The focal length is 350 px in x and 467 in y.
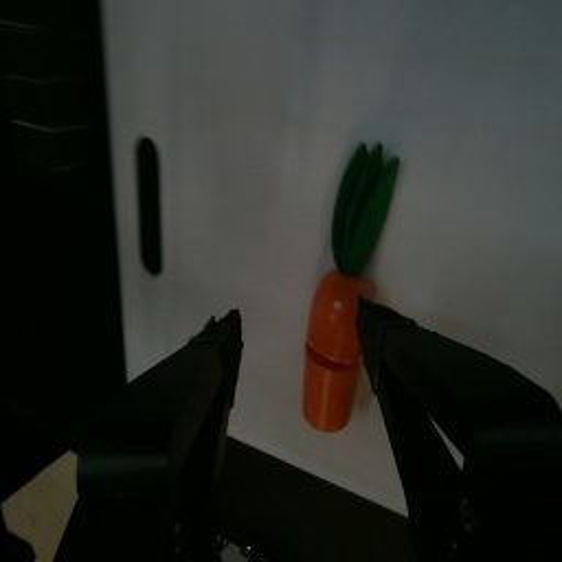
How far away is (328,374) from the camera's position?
0.660 feet

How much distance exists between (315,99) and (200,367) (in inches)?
4.85

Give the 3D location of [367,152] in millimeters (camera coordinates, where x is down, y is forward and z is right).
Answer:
(-49, 175, 44)

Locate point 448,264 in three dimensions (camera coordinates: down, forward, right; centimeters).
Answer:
(-0.7, 18.1, 8.9)

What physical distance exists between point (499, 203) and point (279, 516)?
0.838ft

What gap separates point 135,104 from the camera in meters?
0.209

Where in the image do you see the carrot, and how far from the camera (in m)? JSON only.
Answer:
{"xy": [336, 330], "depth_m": 0.194}

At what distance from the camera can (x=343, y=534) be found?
0.284 metres

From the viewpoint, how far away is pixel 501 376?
0.081 meters

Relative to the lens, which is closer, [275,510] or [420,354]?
[420,354]

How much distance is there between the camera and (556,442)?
0.070 m

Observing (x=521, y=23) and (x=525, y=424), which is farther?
(x=521, y=23)

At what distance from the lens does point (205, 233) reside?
224mm

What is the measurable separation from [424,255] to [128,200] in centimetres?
19.4

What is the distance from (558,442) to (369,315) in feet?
0.212

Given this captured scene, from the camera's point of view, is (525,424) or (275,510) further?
(275,510)

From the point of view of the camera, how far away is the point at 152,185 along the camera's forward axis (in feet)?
0.753

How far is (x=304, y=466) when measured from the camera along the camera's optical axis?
0.272m
